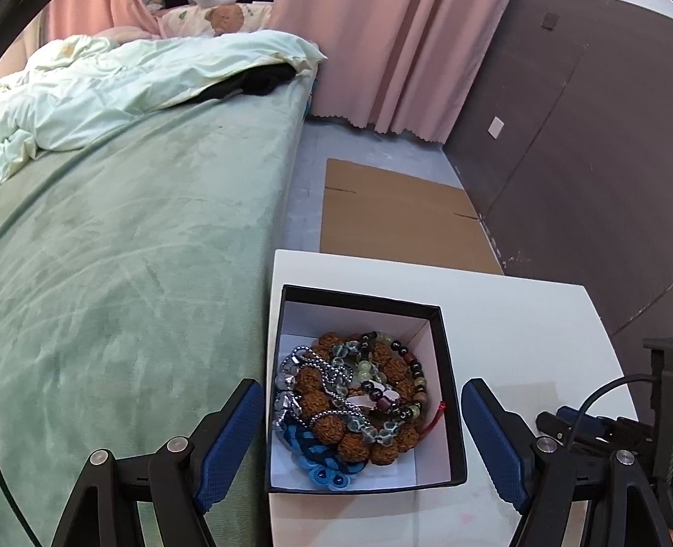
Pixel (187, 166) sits 34.2 cm from the camera.
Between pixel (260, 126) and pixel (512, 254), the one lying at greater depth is pixel (512, 254).
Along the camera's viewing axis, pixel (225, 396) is 18.7 cm out.
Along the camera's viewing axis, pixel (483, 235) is 114.8 cm out.
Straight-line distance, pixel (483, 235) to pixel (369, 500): 119.5 cm.
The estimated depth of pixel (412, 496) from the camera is 15.8 cm.
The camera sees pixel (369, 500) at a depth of 15.3 cm.
